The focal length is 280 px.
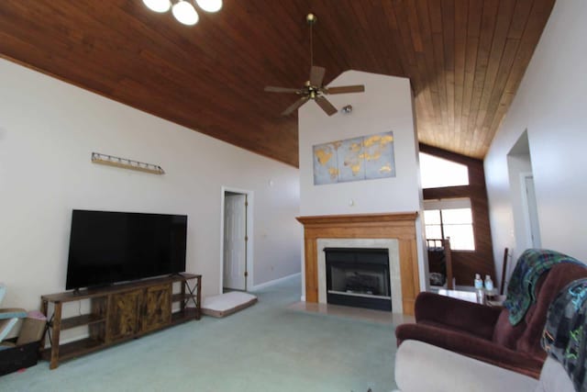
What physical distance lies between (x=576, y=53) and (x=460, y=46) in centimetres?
142

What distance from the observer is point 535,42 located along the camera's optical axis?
8.55 feet

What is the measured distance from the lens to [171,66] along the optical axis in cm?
349

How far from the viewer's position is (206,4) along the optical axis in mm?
2238

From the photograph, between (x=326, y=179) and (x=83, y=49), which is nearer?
(x=83, y=49)

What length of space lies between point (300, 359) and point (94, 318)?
89.4 inches

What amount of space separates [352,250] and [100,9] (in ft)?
14.1

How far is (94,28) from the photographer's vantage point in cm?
278

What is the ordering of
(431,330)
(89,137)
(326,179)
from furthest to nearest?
(326,179) > (89,137) > (431,330)

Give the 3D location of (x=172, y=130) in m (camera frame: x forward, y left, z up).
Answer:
(4.45, 1.94, 1.05)

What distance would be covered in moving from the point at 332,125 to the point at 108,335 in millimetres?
4358

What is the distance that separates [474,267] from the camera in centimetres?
660

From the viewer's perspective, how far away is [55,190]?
3.06m

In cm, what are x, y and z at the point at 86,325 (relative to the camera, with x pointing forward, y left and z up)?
(314, 235, -147)

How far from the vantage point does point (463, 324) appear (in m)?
2.25

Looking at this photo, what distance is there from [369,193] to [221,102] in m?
2.81

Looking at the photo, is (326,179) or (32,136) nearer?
(32,136)

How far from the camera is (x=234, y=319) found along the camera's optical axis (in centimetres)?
395

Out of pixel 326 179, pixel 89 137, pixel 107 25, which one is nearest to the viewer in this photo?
pixel 107 25

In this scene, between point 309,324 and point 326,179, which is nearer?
point 309,324

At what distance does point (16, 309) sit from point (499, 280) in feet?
25.4

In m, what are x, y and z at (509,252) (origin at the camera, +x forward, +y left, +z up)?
(4.71, -3.69, -0.96)

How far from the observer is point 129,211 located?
12.2ft
